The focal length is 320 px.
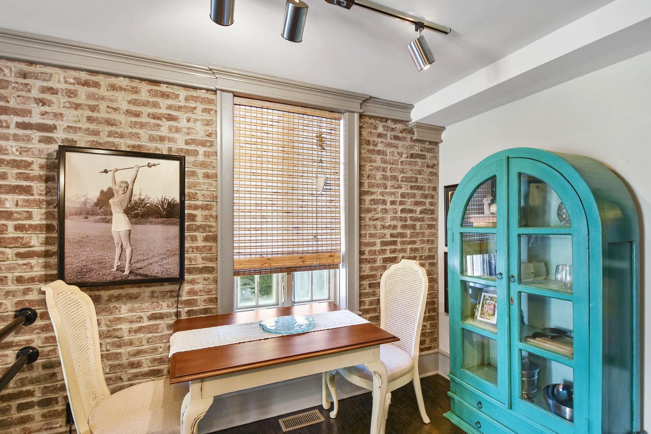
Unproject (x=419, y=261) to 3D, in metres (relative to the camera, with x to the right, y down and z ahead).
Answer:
(0.93, 0.44, 3.14)

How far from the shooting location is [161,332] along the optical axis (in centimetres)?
219

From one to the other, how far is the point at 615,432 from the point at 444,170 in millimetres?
2237

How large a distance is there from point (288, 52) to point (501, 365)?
2.48 metres

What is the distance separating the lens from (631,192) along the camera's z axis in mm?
1833

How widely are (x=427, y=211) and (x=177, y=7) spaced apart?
2.59 meters

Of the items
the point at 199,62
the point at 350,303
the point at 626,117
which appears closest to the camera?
the point at 626,117

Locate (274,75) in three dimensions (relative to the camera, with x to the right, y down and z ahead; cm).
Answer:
(-39, -108, 243)

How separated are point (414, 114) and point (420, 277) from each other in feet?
5.19

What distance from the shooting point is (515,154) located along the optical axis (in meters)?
2.04

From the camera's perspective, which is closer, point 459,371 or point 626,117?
point 626,117

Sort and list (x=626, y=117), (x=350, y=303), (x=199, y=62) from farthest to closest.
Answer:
1. (x=350, y=303)
2. (x=199, y=62)
3. (x=626, y=117)

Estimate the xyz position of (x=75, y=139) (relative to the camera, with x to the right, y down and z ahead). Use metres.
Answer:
(-1.59, -0.49, 2.02)

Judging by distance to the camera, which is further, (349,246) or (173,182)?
(349,246)

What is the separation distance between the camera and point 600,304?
5.25ft

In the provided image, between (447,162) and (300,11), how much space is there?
220 cm

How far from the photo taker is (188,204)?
7.42 feet

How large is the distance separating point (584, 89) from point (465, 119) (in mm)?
969

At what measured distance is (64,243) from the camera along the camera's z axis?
6.34 feet

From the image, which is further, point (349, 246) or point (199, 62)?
point (349, 246)

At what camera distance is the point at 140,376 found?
2.14 m

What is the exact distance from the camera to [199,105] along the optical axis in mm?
2307

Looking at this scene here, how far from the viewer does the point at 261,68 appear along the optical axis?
7.61 feet
